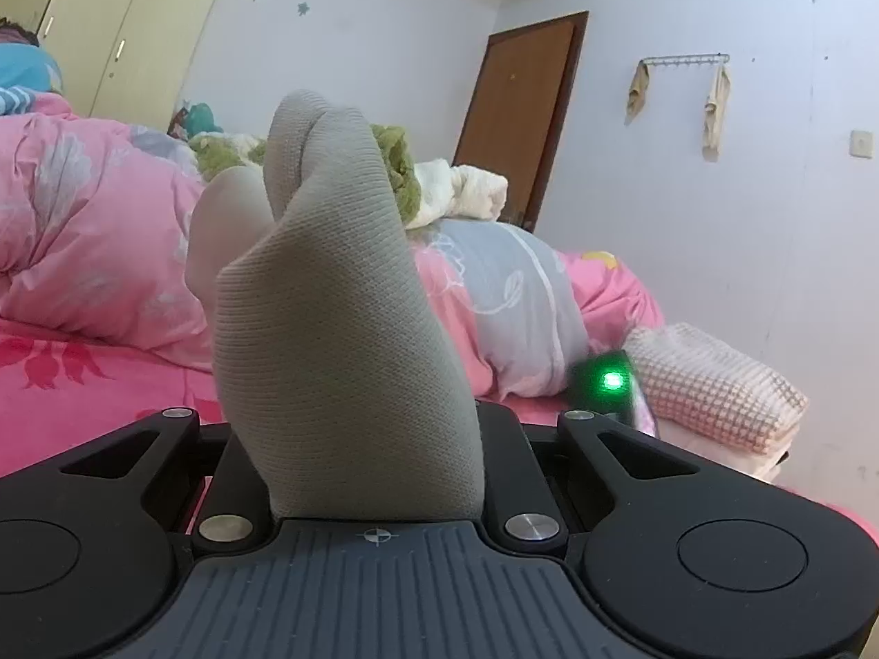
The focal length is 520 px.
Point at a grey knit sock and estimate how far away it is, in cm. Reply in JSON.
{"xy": [335, 299], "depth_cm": 6.1}
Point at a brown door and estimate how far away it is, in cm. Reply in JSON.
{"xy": [523, 114], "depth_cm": 251.8}
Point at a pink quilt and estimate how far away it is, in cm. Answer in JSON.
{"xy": [32, 231], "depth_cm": 44.1}
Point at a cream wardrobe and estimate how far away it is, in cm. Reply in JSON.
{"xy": [115, 17], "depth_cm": 177.3}
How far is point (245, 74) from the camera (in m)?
2.434
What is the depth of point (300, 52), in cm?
254.2
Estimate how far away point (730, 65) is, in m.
1.510
